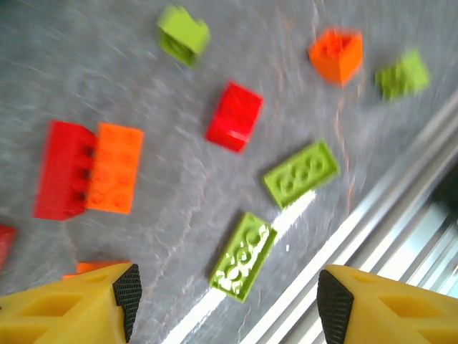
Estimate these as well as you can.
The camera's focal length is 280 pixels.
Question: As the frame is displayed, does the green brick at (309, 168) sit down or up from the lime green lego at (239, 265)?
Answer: Up

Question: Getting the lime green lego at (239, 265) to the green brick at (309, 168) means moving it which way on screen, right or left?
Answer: Right

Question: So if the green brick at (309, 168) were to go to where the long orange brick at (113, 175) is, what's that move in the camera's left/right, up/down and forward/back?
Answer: 15.4 cm left, 0.6 cm down, 3.4 cm back

